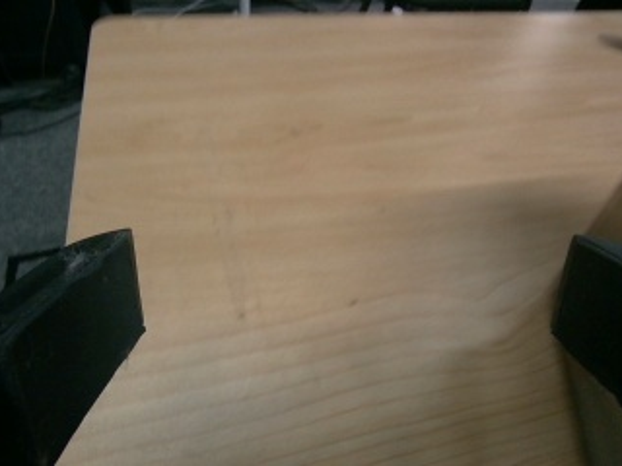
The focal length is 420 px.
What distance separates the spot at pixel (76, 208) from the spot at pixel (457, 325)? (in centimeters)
21.2 cm.
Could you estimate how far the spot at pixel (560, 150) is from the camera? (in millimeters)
314 mm.
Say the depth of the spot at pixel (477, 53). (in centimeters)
41.2 cm.
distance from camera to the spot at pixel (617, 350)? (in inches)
3.0 in.
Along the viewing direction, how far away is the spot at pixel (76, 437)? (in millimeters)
156 mm.
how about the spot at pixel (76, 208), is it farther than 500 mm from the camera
No.
